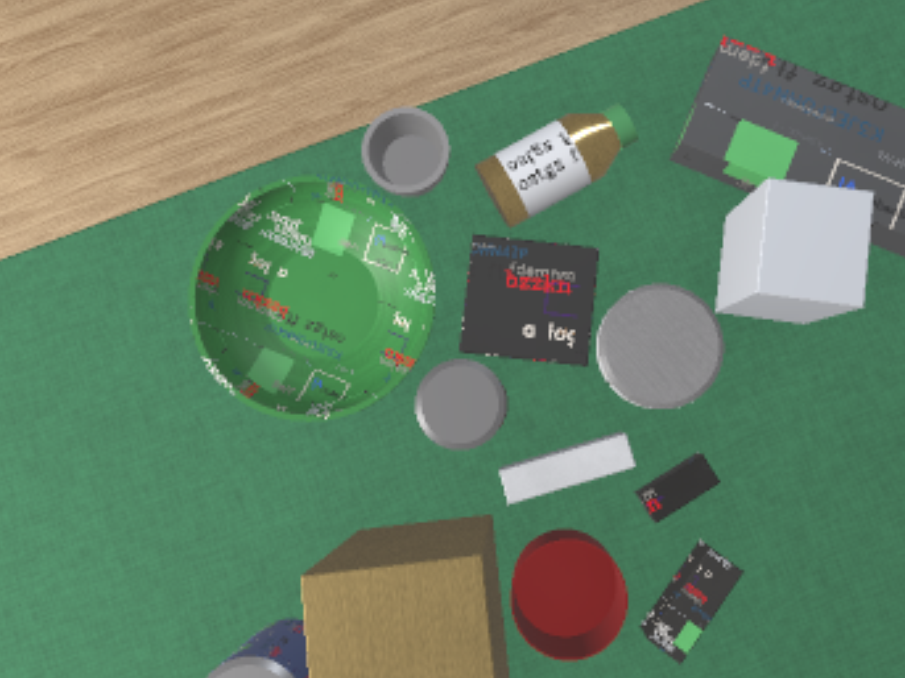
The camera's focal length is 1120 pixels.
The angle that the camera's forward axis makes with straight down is 5 deg.
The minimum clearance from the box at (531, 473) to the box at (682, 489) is 18 millimetres.
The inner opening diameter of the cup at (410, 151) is 51 millimetres.
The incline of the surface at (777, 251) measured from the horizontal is 1 deg.
